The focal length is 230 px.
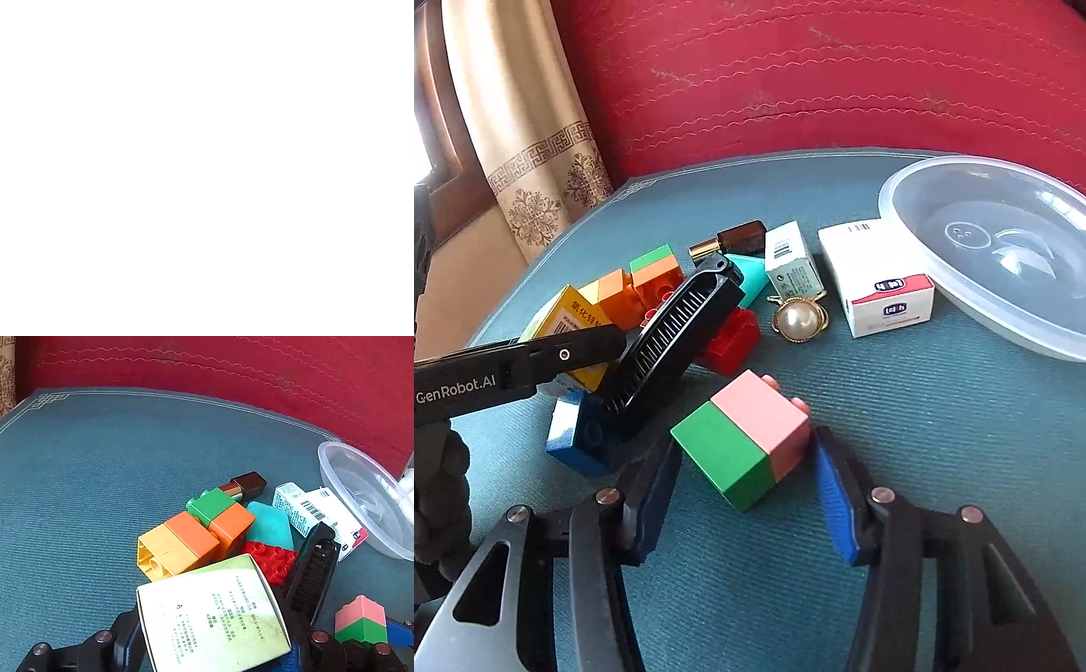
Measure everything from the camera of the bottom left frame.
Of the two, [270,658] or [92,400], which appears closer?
[270,658]

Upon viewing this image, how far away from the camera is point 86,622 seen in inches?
4.36

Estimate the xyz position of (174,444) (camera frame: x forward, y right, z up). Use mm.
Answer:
(277, -40, 76)

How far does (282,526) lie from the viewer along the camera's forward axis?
190mm

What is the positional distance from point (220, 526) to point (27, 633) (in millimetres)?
149

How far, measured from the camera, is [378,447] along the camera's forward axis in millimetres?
756

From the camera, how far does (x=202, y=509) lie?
0.159m

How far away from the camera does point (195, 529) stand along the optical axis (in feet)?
0.473

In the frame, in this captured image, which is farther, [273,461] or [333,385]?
[333,385]

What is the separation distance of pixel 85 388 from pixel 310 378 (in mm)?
585

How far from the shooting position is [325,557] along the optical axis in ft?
0.481

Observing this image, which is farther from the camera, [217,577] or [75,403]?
[75,403]

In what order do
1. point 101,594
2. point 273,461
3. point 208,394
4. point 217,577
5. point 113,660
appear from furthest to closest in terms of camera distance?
point 208,394 > point 273,461 > point 101,594 > point 217,577 > point 113,660

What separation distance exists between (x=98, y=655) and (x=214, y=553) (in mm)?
100

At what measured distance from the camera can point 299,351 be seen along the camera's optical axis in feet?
1.583

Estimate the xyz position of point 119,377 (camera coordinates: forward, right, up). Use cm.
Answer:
(44.4, -20.2, 30.3)

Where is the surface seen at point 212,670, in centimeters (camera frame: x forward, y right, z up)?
(6.5, 0.2, -5.9)

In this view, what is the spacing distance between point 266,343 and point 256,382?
0.117 m

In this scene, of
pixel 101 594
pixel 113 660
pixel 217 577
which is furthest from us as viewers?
pixel 101 594

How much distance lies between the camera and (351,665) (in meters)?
0.055

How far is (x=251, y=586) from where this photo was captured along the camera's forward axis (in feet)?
0.293

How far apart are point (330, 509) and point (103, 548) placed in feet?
0.710

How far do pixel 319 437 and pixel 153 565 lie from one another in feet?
1.672
